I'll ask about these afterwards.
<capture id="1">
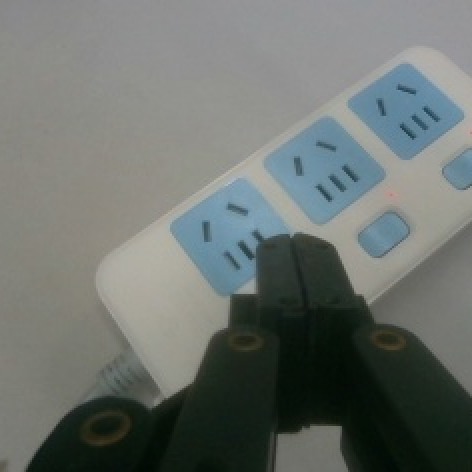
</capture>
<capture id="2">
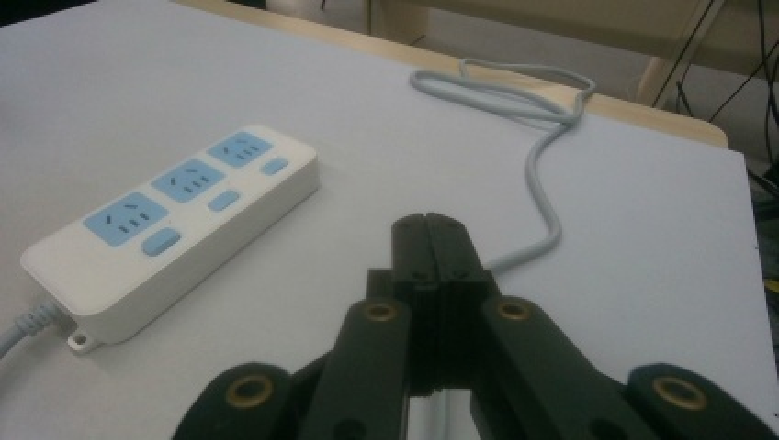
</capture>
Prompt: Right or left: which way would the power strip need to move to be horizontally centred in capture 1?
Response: Left

